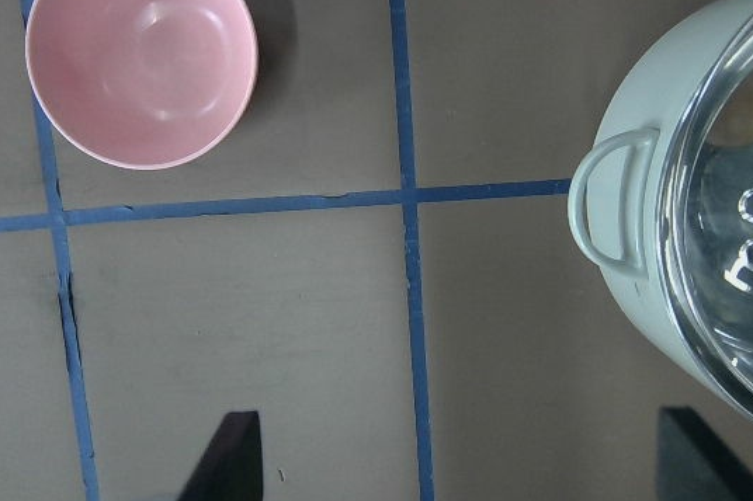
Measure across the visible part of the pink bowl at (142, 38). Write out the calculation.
True size ≈ 13.3 cm
Edge pixels: (25, 51), (256, 51)
Apparent size = 256 - 25 = 231 px
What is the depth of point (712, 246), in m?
0.394
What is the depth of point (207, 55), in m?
0.419
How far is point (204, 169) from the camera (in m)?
0.434
